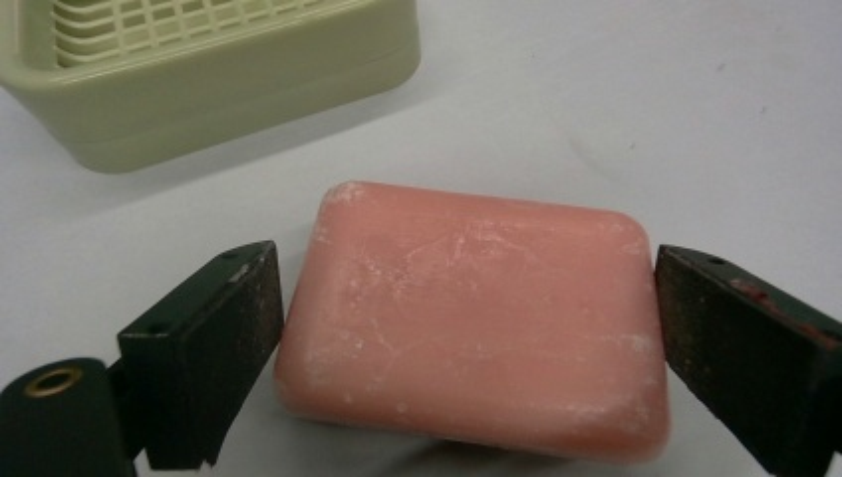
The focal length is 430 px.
Question: Along its longest axis, how long is the pink soap bar at (x=471, y=332) in centimeters?
Answer: 6.7

Question: need width of the pink soap bar at (x=471, y=332)
I need it in centimeters.
Answer: 4.5

Question: Compute the norm of the vector from the pink soap bar at (x=471, y=332) to the pale yellow-green soap dish at (x=149, y=78). I need it in centimeters.
Answer: 10.9

